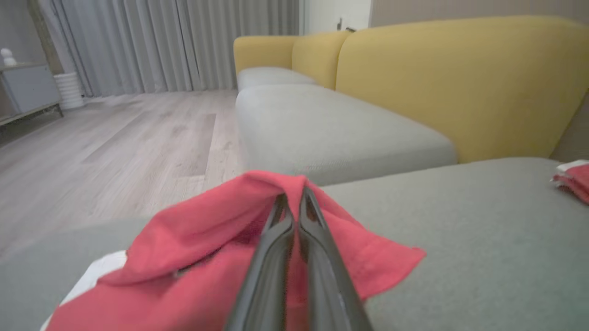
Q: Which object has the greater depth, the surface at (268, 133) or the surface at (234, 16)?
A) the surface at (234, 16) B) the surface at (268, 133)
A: A) the surface at (234, 16)
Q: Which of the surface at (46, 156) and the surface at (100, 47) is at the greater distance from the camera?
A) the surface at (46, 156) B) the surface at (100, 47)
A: B) the surface at (100, 47)
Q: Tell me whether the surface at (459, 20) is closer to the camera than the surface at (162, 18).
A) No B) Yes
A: B) Yes
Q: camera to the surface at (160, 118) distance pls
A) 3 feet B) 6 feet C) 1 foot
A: B) 6 feet
